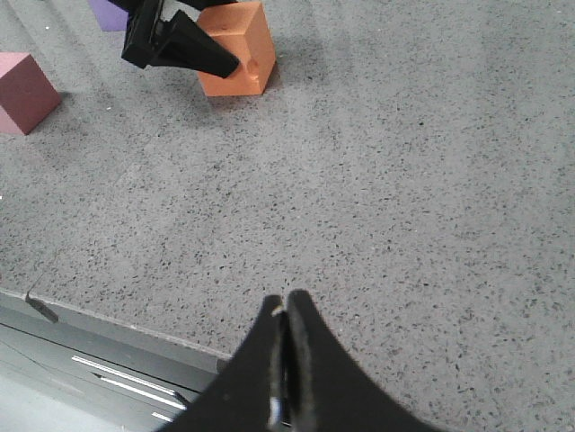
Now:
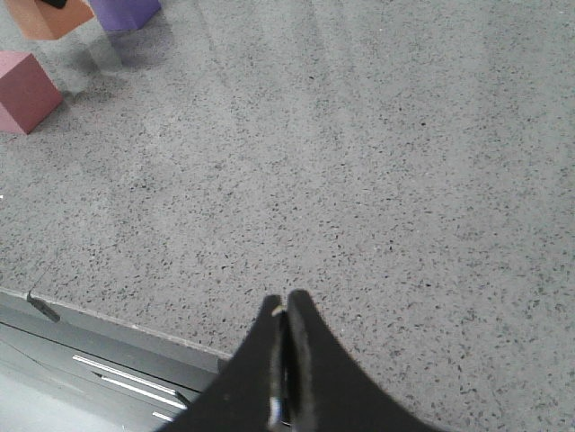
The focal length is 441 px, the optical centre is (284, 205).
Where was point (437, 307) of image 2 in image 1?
[435, 306]
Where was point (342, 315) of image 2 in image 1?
[340, 314]
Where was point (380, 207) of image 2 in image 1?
[378, 207]
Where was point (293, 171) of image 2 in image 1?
[291, 171]
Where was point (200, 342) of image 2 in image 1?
[199, 342]
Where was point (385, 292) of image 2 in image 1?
[383, 292]
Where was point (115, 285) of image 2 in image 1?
[113, 286]
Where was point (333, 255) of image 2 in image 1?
[331, 254]
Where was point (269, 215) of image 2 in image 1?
[268, 215]
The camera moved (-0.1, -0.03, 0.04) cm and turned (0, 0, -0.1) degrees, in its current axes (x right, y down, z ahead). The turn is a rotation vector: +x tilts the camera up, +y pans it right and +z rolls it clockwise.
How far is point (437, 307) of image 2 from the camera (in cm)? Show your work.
Same point in image 1: (435, 306)
Lens distortion: small
With the camera's turn undone = (435, 306) rotated by (0, 0, 0.1) degrees = (435, 306)
Shift in x = 435 - 437 = -2 px, too small to triangulate
Depth ~ 25.0 cm
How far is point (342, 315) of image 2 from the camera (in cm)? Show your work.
Same point in image 1: (340, 314)
Lens distortion: small
With the camera's turn undone = (340, 314) rotated by (0, 0, 0.1) degrees = (340, 314)
Shift in x = 340 - 342 = -2 px, too small to triangulate
Depth ~ 25.9 cm
